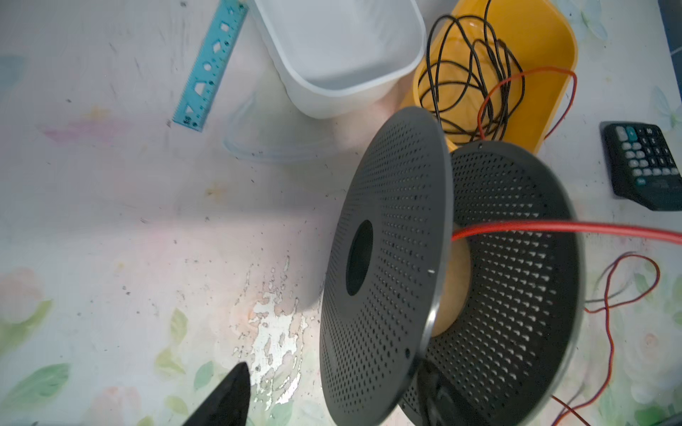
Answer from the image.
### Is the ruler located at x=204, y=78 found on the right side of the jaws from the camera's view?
no

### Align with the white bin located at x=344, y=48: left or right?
right

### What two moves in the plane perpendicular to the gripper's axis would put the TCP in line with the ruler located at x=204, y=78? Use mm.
140 millimeters to the left, 112 millimeters up

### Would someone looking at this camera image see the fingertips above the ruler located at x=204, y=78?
no

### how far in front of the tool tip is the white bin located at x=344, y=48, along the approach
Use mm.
313 millimeters

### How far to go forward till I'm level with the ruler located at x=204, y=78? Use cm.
25.5 centimeters

